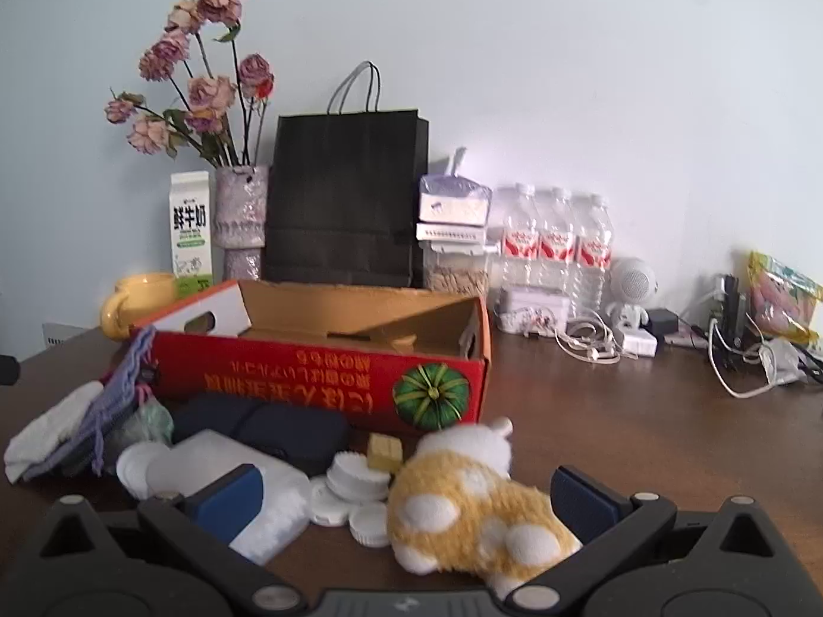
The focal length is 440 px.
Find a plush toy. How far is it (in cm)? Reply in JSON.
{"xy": [458, 513], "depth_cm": 20.1}
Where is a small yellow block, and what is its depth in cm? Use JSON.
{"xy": [385, 454], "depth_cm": 27.6}
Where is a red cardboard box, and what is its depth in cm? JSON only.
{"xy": [402, 360], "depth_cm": 32.9}
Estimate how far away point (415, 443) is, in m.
0.345
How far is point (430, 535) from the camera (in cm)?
20.0
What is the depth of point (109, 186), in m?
0.856
